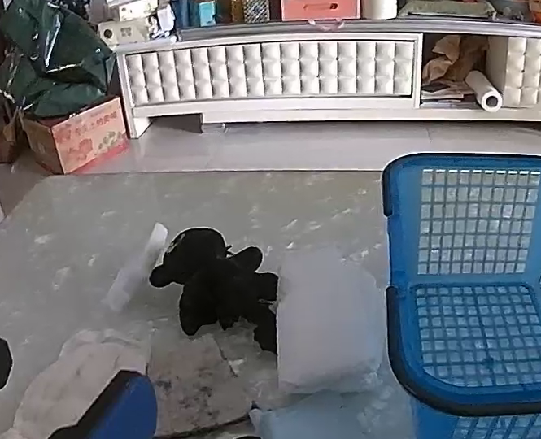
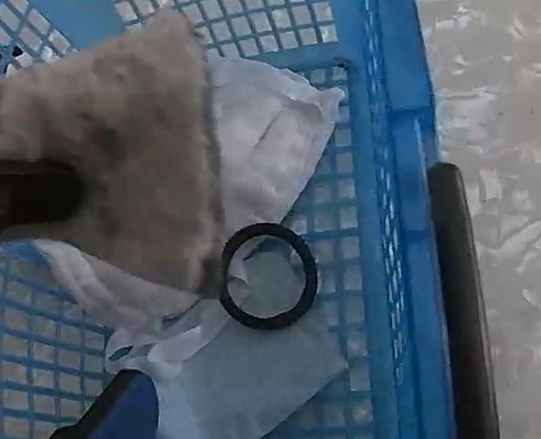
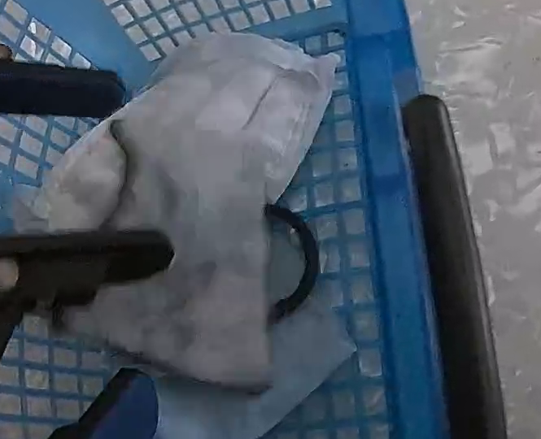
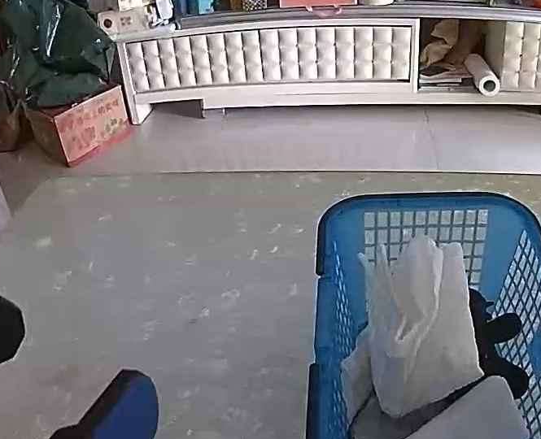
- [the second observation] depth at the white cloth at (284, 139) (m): 0.24
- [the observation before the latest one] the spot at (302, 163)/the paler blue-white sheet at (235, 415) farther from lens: spot at (302, 163)
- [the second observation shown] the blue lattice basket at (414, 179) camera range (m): 0.10
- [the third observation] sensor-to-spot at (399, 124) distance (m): 0.08
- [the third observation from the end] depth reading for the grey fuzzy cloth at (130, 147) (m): 0.13
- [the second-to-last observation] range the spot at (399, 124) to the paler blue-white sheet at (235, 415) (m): 0.14
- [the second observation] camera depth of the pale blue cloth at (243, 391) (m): 0.20
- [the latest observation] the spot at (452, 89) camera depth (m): 1.66
